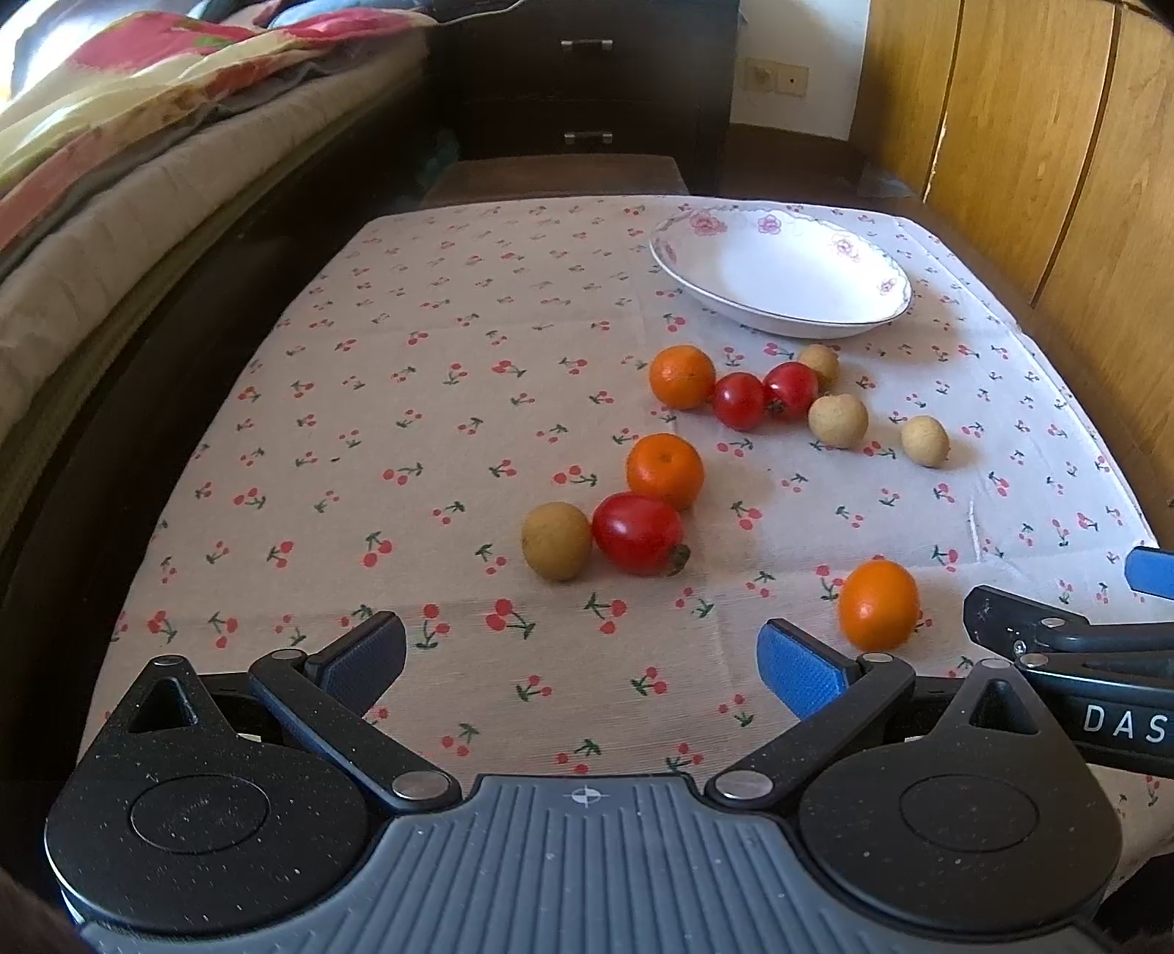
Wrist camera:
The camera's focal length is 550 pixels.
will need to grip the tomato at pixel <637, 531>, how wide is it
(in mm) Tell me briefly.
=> The tomato at pixel <637, 531> has a width of 38 millimeters.
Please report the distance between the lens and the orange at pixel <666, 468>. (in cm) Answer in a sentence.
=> The camera is separated from the orange at pixel <666, 468> by 23 centimeters.
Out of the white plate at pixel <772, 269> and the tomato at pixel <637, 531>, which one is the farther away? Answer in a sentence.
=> Looking at the white plate at pixel <772, 269> and the tomato at pixel <637, 531>, the one further back is the white plate.
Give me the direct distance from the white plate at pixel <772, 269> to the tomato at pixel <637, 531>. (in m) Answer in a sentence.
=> In the real scene, the white plate at pixel <772, 269> and the tomato at pixel <637, 531> are separated by 0.28 meters, point to point.
